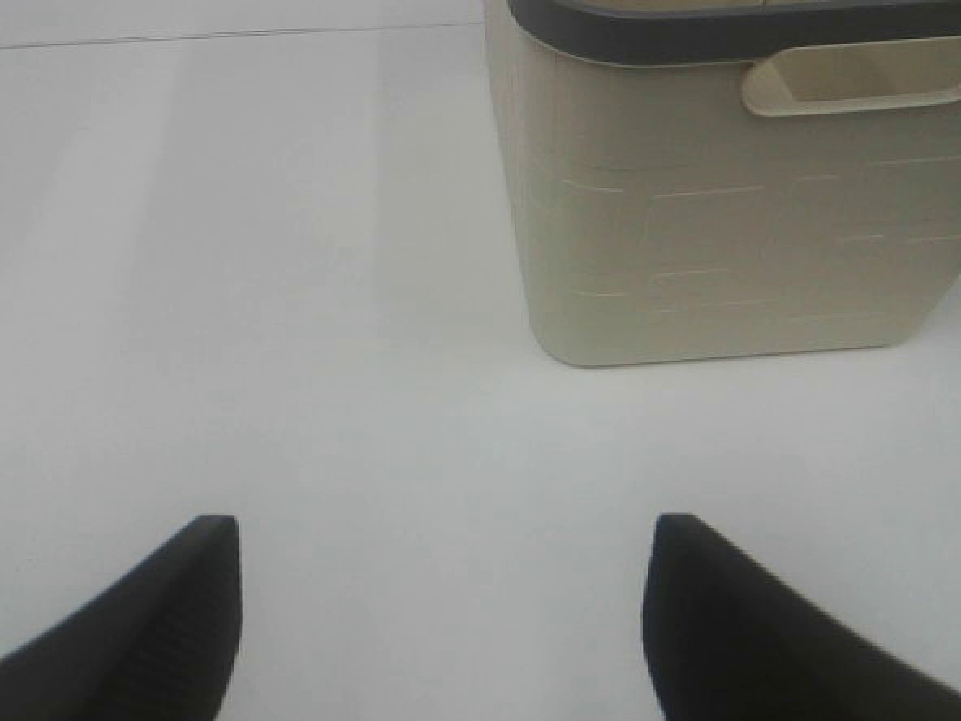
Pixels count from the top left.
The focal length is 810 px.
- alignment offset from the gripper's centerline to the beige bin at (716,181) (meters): right 0.120, then up 0.021
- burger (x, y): can't see any burger
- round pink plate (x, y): can't see any round pink plate
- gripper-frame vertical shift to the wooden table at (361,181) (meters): not visible
